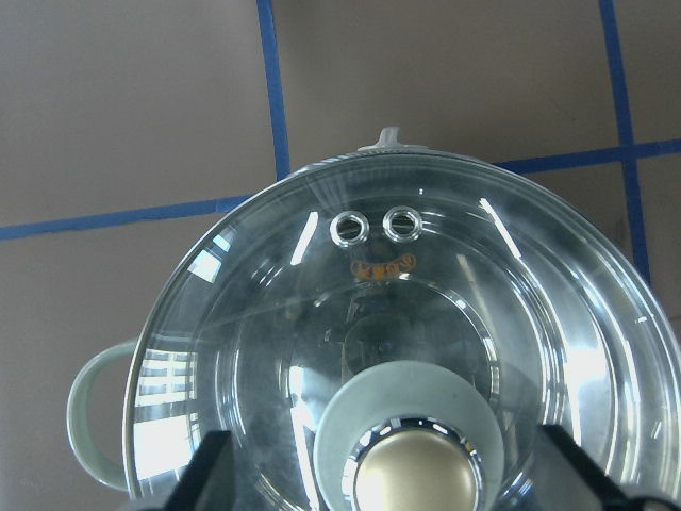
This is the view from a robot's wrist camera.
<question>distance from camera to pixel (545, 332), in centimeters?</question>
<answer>That's 24.8 centimeters.</answer>
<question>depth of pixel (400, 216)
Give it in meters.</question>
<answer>Maybe 0.240 meters.</answer>
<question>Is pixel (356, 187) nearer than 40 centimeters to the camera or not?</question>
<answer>Yes.</answer>
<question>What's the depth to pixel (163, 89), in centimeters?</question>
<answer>I'd estimate 36.0 centimeters.</answer>
